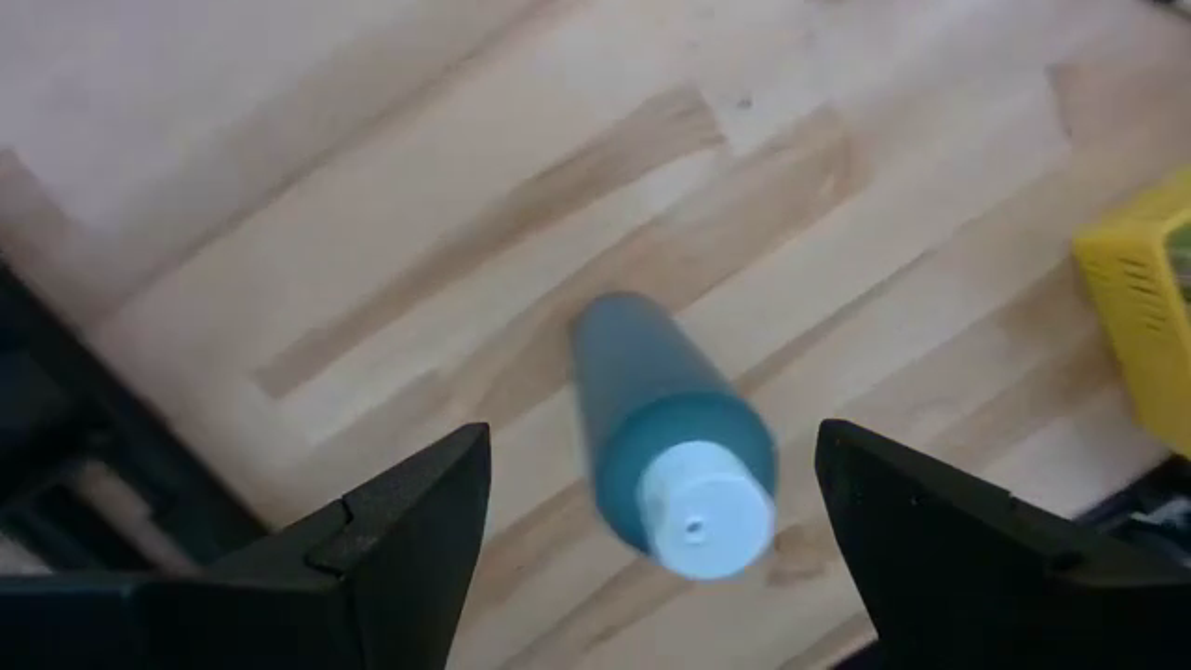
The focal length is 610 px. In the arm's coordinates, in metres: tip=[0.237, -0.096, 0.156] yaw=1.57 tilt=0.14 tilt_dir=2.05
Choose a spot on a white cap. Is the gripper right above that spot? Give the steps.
White cap: at (704, 501)
Going straight down, the gripper lands at: (578, 275)
Offset right in the picture ≈ 0.015 m
Offset up in the picture ≈ -0.023 m
Picture right, in the arm's axes = (cos(yaw), sin(yaw)) = (cos(1.57), sin(1.57)) = (0.001, 1.000)
Picture up, in the arm's axes = (-sin(yaw), cos(yaw)) = (-1.000, 0.001)
Move = offset right × picture right + offset up × picture up = 0.015 × (0.001, 1.000) + (-0.023) × (-1.000, 0.001) = (0.023, 0.015) m
Goal = tip + move = (0.237, -0.096) + (0.023, 0.015) = (0.260, -0.081) m
Length of the move = √(0.023² + 0.015²) = 0.027 m
Lined up (within 0.02 m)? 0.027 ≥ 0.02, so no
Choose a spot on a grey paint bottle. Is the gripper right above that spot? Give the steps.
Grey paint bottle: at (680, 443)
Going straight down, the gripper lands at: (578, 275)
Offset right in the picture ≈ 0.013 m
Offset up in the picture ≈ -0.016 m
Picture right, in the arm's axes = (cos(yaw), sin(yaw)) = (cos(1.57), sin(1.57)) = (0.001, 1.000)
Picture up, in the arm's axes = (-sin(yaw), cos(yaw)) = (-1.000, 0.001)
Move = offset right × picture right + offset up × picture up = 0.013 × (0.001, 1.000) + (-0.016) × (-1.000, 0.001) = (0.016, 0.013) m
Goal = tip + move = (0.237, -0.096) + (0.016, 0.013) = (0.253, -0.083) m
Length of the move = √(0.016² + 0.013²) = 0.021 m
Lined up (within 0.02 m)? 0.021 ≥ 0.02, so no
